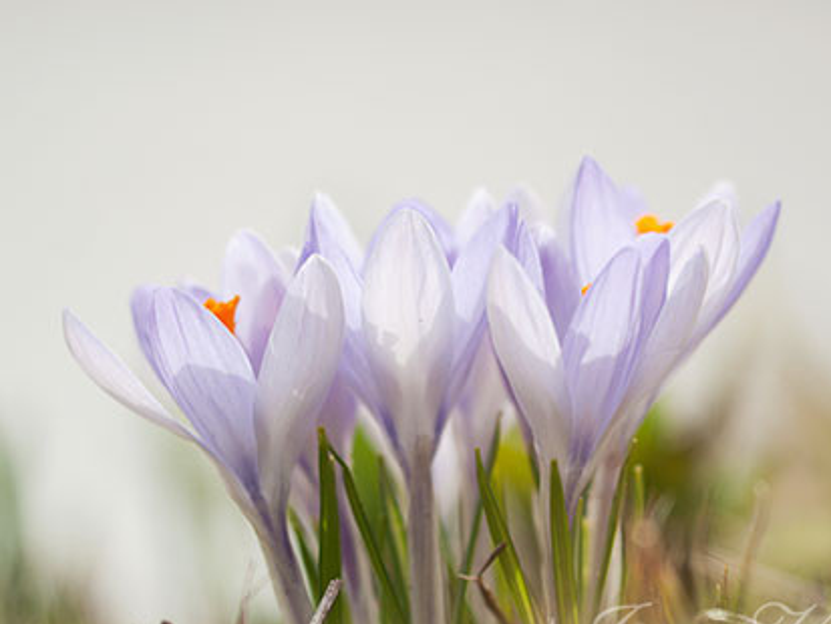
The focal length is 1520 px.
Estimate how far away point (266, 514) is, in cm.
27.8
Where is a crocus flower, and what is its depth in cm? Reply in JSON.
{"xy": [417, 367], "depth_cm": 27.1}
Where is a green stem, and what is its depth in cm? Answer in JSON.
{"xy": [427, 574], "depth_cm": 28.0}
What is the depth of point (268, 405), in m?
0.27
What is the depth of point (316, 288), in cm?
25.6
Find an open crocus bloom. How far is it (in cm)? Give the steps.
Location: (612, 321)
Edge pixels: (544, 518), (721, 188)
Size in pixels = √((721 - 544)² + (518 - 188)²) = 374 px
True size ≈ 6.7 cm
Depth = focal length · true size / size in pixels = 1520 · 6.7 / 374 = 27.2 cm
